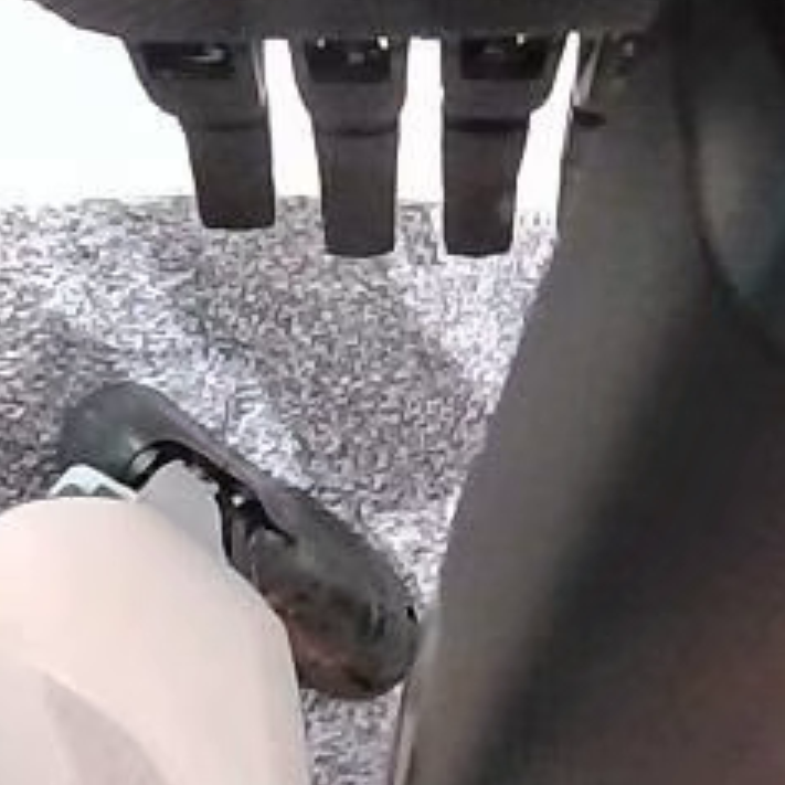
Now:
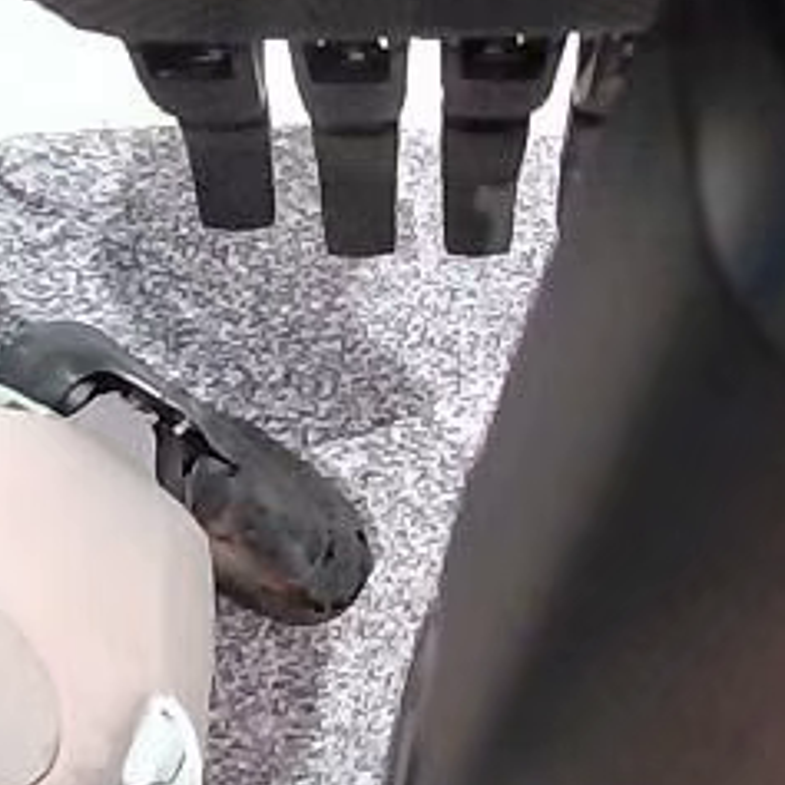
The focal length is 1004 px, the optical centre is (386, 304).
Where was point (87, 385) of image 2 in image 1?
[151, 453]
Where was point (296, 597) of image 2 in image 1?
[344, 673]
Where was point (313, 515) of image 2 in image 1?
[364, 589]
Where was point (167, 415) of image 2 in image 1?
[227, 485]
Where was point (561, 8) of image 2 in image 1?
on the gripper
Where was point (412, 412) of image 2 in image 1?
hidden
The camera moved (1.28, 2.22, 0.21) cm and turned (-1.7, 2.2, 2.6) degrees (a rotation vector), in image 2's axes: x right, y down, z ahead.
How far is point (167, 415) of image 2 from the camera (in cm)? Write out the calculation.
Match in image 1: (227, 485)
Lens distortion: small
With the camera's turn undone = (227, 485) rotated by (1.7, -2.2, -2.6) degrees = (196, 463)
Disparity in y = 463 - 415 = 48 px
Pixels from centre = 463 - 304 = 159 px
Depth = (focal length * move down - pixels from centre * move ahead) / disparity = (1004 * 2.22 - 159 * 0.21) / 48 = (2228.88 - 33.39) / 48 = 2195.49 / 48 = 45.7 cm
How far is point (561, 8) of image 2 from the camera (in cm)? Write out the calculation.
Match in image 1: it moves with the camera, so can't triangulate
Depth by eye ~ 7.8 cm
